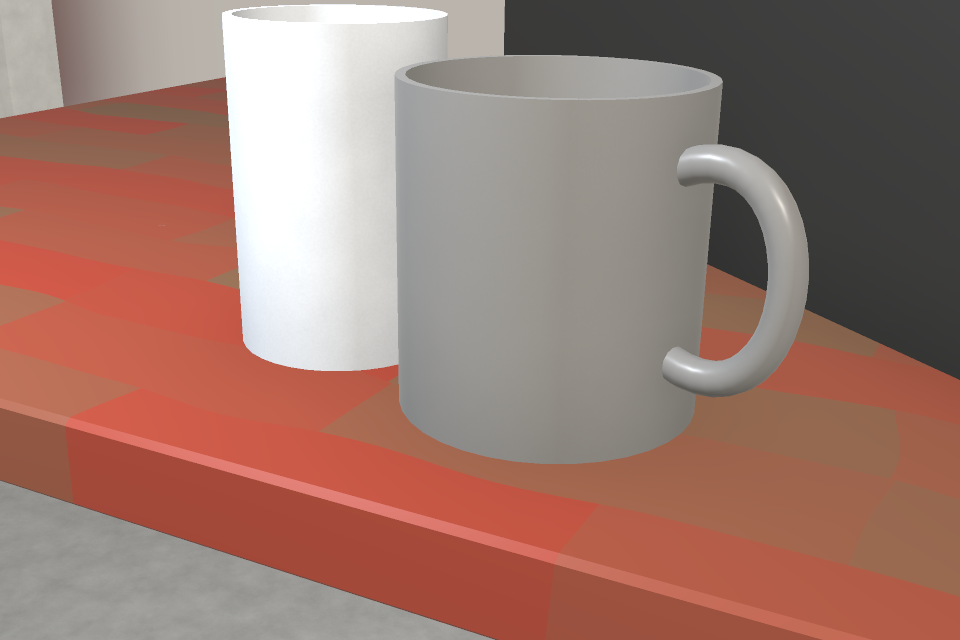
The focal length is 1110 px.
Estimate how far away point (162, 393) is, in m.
0.346
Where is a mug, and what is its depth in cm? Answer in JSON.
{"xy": [571, 253], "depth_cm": 28.4}
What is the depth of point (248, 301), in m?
0.372
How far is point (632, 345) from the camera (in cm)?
29.7
